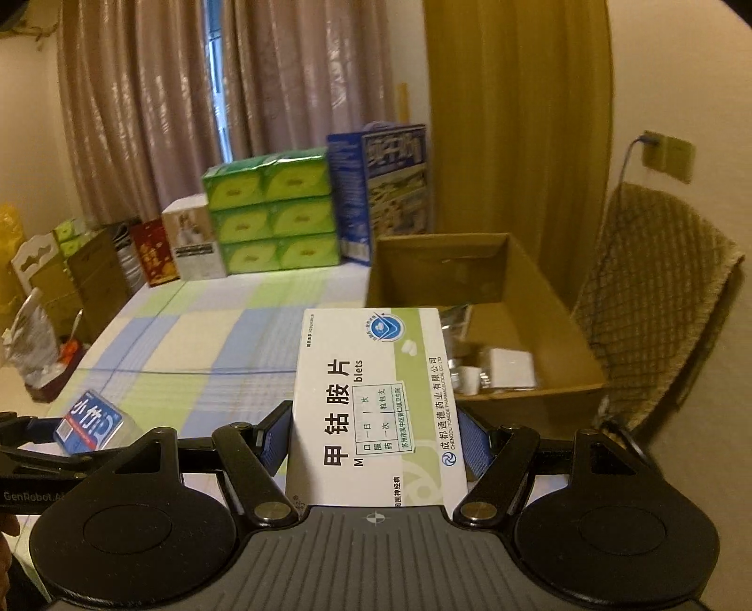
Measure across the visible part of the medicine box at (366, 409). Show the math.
Physical size ≈ 5.8 cm
Edges: (293, 407), (456, 412)
Apparent size = √((456 - 293)² + (412 - 407)²) = 163 px
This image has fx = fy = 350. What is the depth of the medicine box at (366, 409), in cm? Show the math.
Depth = focal length × physical size / apparent size = 350 × 5.8 / 163 = 12.5 cm
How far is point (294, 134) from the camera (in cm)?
134.4
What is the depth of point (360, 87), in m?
1.237
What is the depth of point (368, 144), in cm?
58.6
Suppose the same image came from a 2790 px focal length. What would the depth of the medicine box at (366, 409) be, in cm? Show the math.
Depth = focal length × physical size / apparent size = 2790 × 5.8 / 163 = 99.3 cm
